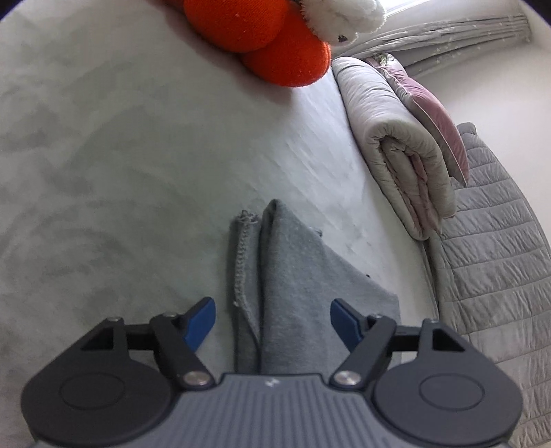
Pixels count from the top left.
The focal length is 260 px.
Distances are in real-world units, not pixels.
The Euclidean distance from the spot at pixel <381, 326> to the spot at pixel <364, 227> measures 15.2 inches.
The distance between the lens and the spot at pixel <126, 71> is 5.8 inches.
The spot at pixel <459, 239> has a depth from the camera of 33.8 inches.
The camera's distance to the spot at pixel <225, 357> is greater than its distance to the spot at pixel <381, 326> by 2.4 inches.
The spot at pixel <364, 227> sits 17.7 inches from the camera.
